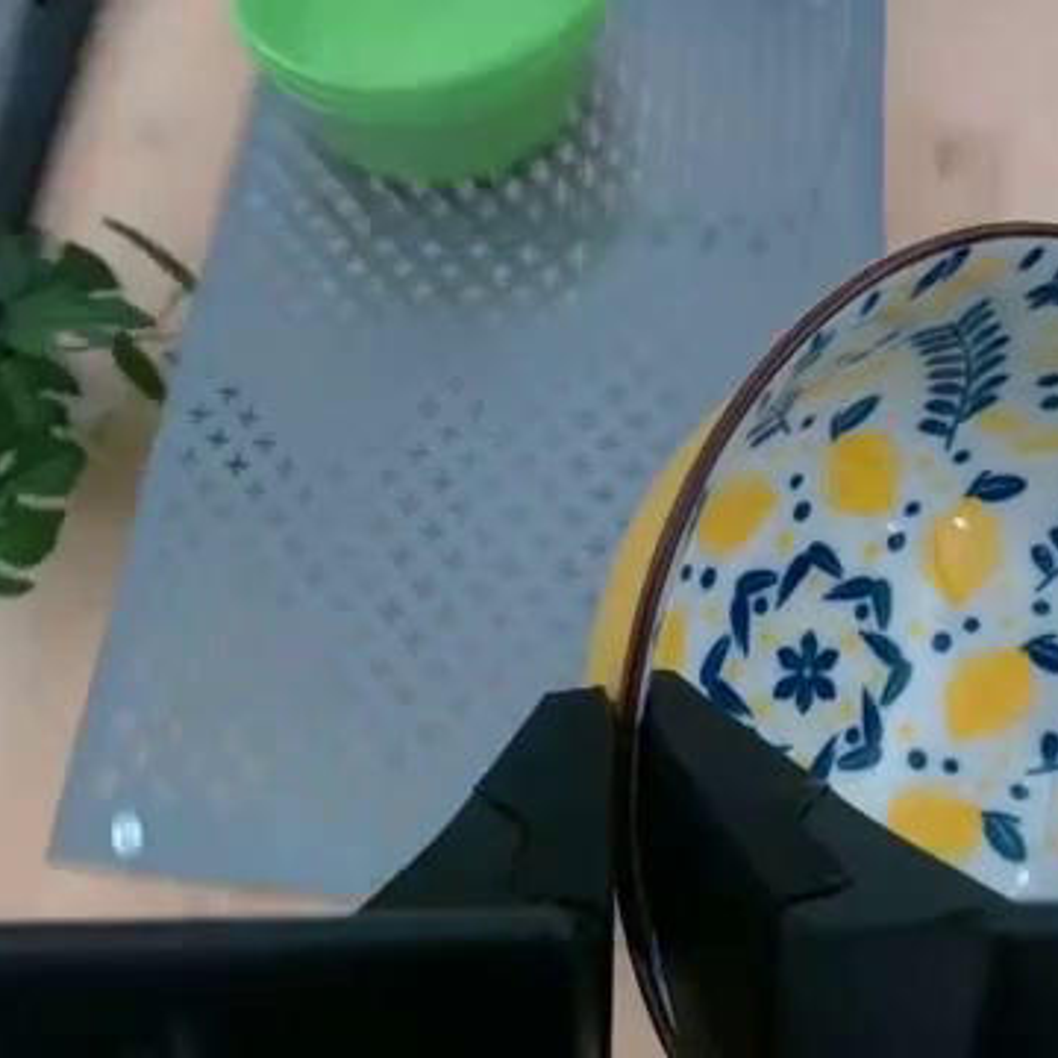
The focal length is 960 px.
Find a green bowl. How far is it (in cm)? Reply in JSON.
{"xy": [436, 83], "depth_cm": 26.4}
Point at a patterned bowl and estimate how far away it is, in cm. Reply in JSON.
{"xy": [991, 586], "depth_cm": 17.2}
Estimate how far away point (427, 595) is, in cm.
27.5
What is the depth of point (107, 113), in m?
0.52
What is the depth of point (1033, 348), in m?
0.15
